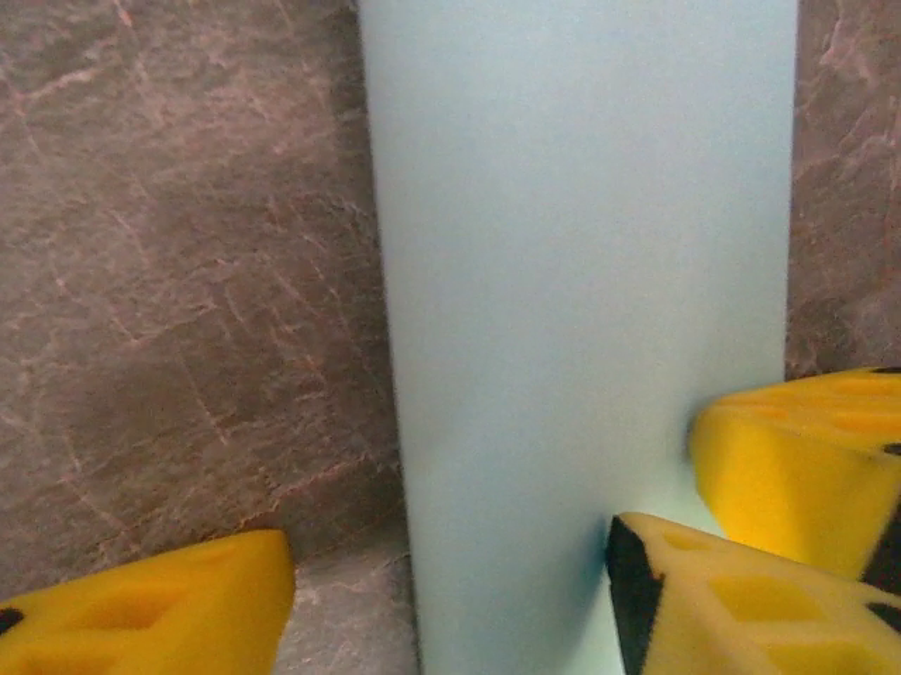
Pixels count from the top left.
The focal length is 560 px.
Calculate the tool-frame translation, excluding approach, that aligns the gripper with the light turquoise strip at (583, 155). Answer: 2.2 centimeters right, then 5.9 centimeters up.
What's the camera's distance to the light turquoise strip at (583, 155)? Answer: Roughly 9.5 centimeters.
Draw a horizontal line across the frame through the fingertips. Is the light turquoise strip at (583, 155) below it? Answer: No.
